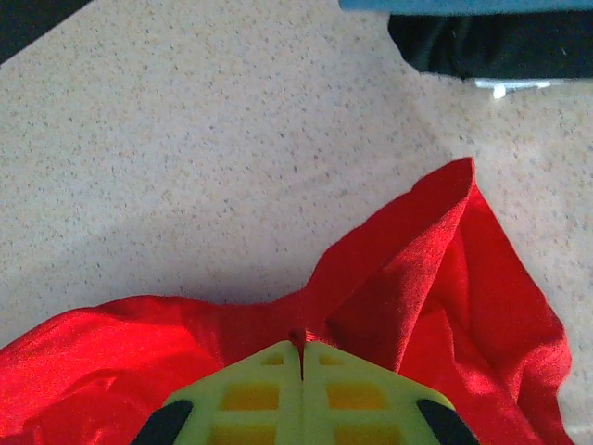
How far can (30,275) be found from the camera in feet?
1.38

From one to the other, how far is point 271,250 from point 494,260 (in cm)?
17.4

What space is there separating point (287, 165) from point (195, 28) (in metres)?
0.16

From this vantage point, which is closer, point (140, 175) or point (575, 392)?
point (575, 392)

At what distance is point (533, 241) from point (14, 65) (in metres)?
0.56

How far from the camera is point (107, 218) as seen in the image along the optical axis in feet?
1.24

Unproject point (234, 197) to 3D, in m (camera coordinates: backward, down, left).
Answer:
(-0.329, -0.026, 0.057)

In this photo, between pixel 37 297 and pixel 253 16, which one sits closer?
pixel 253 16

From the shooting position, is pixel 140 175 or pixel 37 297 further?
pixel 37 297

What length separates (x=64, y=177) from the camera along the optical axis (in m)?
0.40

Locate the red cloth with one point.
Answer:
[435,269]

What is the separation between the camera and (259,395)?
0.07m

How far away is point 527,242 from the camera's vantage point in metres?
0.26

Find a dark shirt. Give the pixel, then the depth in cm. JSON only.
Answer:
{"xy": [500, 43], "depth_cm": 18.1}

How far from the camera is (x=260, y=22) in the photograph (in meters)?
0.32

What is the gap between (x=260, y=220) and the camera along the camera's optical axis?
32.2 centimetres

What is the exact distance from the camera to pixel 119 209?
1.226 ft

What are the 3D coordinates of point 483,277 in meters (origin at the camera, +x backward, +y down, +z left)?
(-0.254, 0.036, -0.131)

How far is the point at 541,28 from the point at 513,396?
8.78 inches
